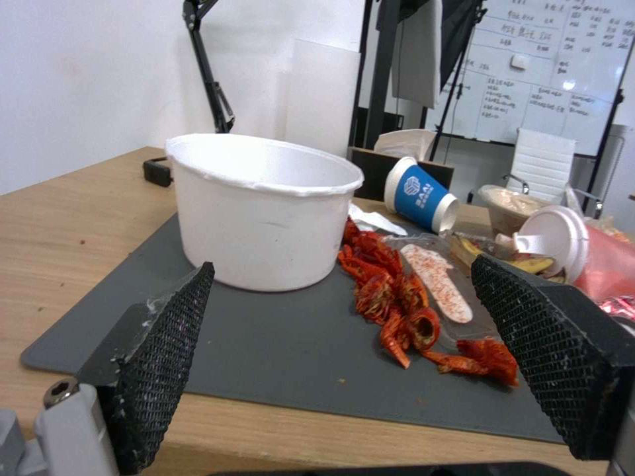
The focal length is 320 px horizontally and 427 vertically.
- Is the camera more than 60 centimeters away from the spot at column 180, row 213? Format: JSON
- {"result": false}
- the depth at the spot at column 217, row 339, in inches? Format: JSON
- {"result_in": 10}
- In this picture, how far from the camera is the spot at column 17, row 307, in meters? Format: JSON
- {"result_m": 0.26}
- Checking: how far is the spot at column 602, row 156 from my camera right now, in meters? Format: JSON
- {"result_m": 2.57}
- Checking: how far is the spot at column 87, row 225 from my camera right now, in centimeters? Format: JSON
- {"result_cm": 39}
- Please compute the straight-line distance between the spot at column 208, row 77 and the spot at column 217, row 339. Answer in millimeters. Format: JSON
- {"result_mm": 502}
